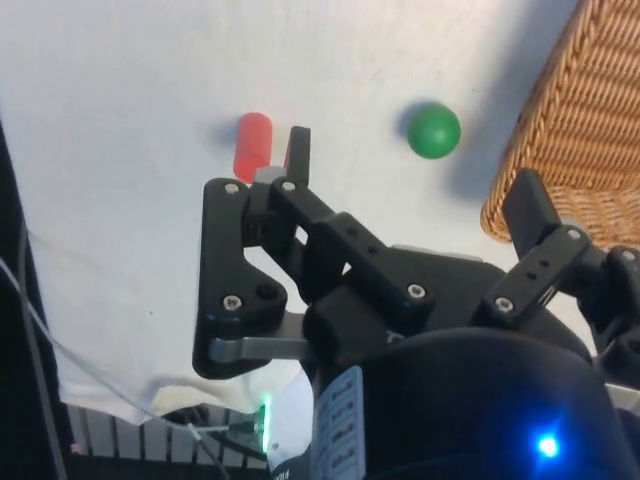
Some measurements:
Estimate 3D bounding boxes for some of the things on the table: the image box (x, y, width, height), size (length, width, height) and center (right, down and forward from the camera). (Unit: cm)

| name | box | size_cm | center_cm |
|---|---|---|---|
| green ball | [408, 103, 53, 56] | [3.9, 3.3, 4.1] | [9.1, -9.4, 49.6] |

